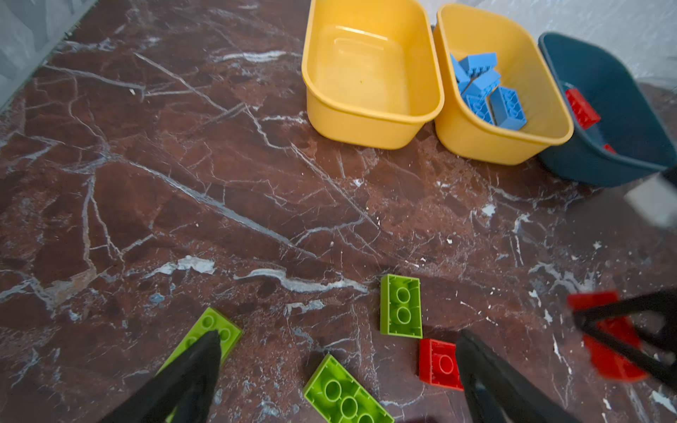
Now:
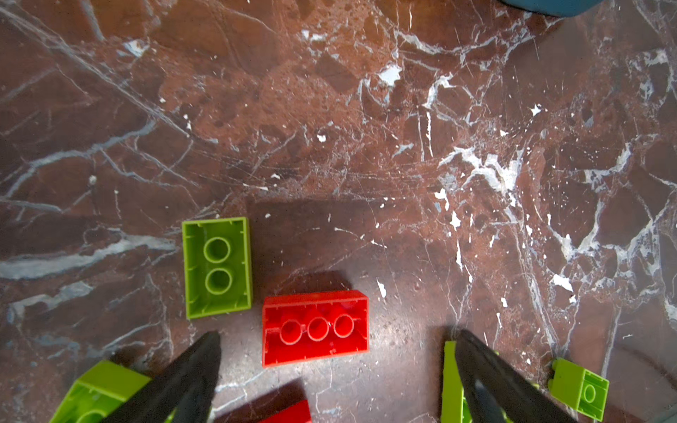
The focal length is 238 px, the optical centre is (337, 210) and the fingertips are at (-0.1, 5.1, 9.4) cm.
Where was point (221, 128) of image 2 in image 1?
[395, 226]
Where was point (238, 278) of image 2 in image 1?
[414, 316]
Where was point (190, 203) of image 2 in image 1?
[377, 266]
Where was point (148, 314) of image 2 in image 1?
[349, 332]
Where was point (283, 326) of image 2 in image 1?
[441, 358]
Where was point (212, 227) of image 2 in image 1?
[401, 280]
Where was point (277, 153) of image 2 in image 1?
[424, 246]
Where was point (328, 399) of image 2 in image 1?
out of view
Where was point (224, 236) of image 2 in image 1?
[407, 287]
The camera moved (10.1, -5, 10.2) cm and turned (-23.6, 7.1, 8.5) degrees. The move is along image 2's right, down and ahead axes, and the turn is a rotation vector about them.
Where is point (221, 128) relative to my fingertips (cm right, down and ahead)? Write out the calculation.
Same point in image 1: (395, 226)
Lens distortion: small
Corrected for the turn = (395, 226) rotated by (23.6, -7.1, -8.5) degrees = (361, 118)
Disparity in x = 361 - 221 = 140 px
Pixels from centre = 361 - 337 = 24 px
Depth = (focal length * move right - pixels from centre * move ahead) / disparity = (238 * 10.1 - 24 * 10.2) / 140 = (2403.8 - 244.8) / 140 = 2159 / 140 = 15.4 cm
Right of the camera ~ -7.5 cm
Down from the camera ~ -5.0 cm
Offset = (right, down, depth) - fingertips = (-7.5, -5.0, 15.4) - (-0.1, 5.1, 9.4) = (-7.4, -10.1, 6.0) cm
If I closed now, would that point be between the fingertips? no
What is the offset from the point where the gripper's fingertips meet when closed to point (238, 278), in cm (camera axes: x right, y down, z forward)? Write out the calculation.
Same point in image 1: (414, 316)
Lens distortion: small
Corrected for the turn = (414, 316) rotated by (23.6, -7.1, -8.5) degrees = (384, 202)
Disparity in x = 384 - 238 = 146 px
Pixels from centre = 384 - 337 = 47 px
Depth = (focal length * move right - pixels from centre * move ahead) / disparity = (238 * 10.1 - 47 * 10.2) / 146 = (2403.8 - 479.4) / 146 = 1924.4 / 146 = 13.2 cm
Right of the camera ~ -5.5 cm
Down from the camera ~ 3.5 cm
Offset = (right, down, depth) - fingertips = (-5.5, 3.5, 13.2) - (-0.1, 5.1, 9.4) = (-5.4, -1.6, 3.8) cm
If I closed now, would that point be between the fingertips? no
